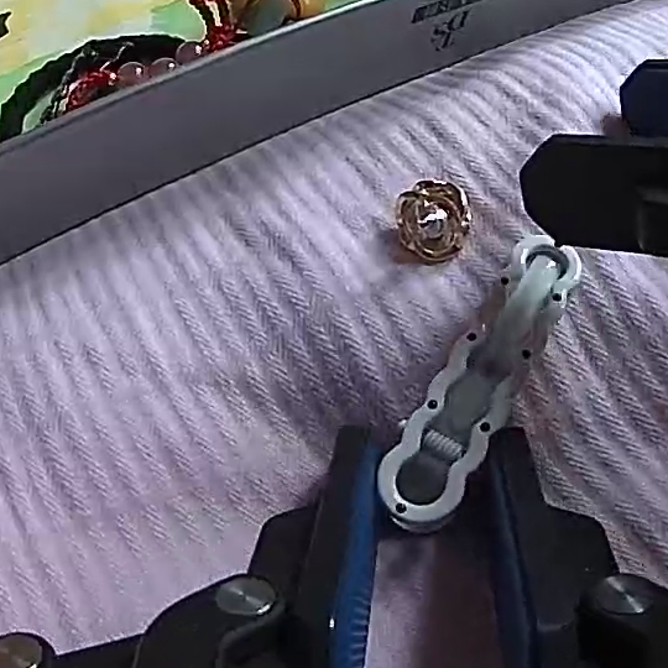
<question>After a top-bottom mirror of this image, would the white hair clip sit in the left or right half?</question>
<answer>Right</answer>
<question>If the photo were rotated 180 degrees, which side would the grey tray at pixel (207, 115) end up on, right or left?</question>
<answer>Right</answer>
